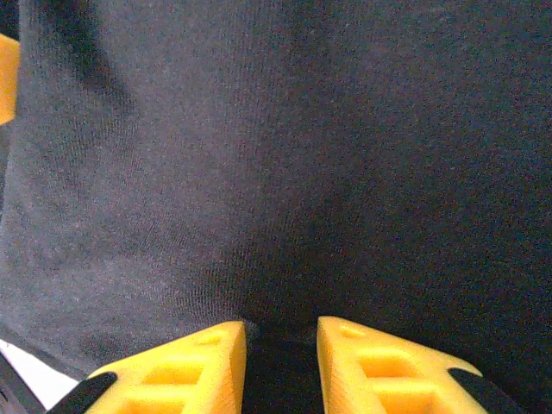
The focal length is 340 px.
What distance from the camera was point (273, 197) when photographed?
8.3 centimetres

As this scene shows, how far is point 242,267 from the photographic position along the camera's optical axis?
0.09m

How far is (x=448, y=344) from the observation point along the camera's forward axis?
80 millimetres

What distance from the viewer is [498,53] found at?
0.06m

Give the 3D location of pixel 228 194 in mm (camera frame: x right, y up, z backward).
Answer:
(-13, 3, -87)

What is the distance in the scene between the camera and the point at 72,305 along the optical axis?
13.0cm

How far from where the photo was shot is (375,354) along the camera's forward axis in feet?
0.23

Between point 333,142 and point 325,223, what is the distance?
20 mm

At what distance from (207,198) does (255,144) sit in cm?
2.0

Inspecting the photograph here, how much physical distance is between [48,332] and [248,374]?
3.77 inches

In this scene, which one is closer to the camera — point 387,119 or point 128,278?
point 387,119

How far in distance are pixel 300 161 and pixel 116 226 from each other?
2.54 inches

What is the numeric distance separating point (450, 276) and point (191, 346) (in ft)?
0.20

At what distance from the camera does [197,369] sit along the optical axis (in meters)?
0.07

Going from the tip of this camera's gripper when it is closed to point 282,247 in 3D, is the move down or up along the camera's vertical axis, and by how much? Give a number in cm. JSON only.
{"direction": "up", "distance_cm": 2.5}

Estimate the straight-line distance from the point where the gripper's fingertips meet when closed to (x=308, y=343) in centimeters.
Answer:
0.8

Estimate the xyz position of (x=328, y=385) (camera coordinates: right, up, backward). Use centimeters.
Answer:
(1.2, -4.2, -7.9)

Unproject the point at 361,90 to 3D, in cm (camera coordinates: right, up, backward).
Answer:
(1.9, 2.6, -7.5)

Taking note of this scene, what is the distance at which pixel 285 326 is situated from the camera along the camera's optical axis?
91 mm

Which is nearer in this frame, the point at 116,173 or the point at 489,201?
the point at 489,201

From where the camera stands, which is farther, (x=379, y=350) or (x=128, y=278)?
(x=128, y=278)

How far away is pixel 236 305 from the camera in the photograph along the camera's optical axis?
9.3 centimetres

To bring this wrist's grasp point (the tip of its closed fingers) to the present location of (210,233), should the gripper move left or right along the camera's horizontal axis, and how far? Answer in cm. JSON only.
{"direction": "left", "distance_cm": 1.9}

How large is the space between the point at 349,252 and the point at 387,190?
18mm

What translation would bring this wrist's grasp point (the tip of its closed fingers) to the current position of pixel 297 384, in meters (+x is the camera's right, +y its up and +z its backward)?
(0.005, -0.014, 0.000)
